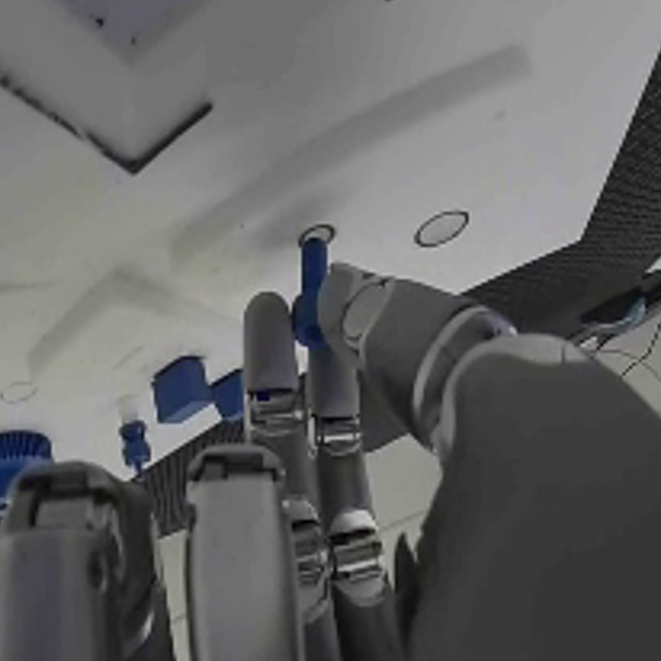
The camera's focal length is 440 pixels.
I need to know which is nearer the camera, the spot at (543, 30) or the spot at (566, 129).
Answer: Looks like the spot at (543, 30).
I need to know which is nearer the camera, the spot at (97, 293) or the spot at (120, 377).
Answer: Looks like the spot at (97, 293).
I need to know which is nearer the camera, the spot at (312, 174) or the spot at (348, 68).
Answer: Looks like the spot at (348, 68).
